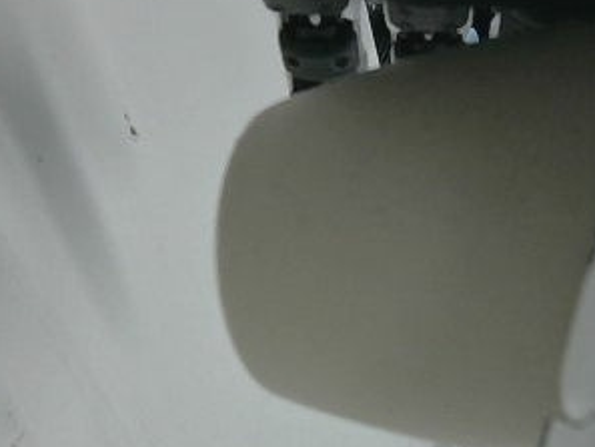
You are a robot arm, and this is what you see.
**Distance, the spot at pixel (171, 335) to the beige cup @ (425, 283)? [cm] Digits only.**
24.6

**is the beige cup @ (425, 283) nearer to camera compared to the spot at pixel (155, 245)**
Yes

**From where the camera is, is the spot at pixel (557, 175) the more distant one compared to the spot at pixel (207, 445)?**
No

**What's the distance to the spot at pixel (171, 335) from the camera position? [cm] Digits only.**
35.2

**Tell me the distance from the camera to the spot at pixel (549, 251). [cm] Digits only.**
10.6

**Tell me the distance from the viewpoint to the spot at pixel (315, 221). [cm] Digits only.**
12.7

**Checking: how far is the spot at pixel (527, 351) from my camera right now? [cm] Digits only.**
10.9

